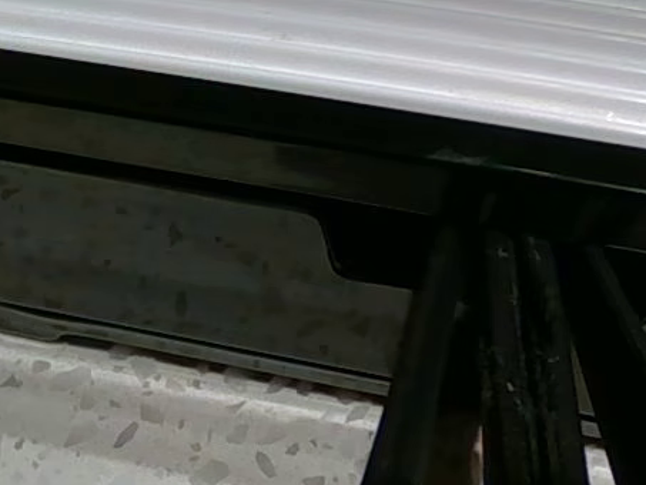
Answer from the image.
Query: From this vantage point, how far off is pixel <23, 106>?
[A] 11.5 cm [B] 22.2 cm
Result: A
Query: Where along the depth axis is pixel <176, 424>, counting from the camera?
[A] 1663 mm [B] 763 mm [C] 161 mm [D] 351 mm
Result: C
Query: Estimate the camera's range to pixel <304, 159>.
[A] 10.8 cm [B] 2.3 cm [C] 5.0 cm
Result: A
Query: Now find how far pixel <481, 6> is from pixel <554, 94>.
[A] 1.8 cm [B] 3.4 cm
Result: A
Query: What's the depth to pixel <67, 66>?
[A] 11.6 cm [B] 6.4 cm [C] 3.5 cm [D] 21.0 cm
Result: A
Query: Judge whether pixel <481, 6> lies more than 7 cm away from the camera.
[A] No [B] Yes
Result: B
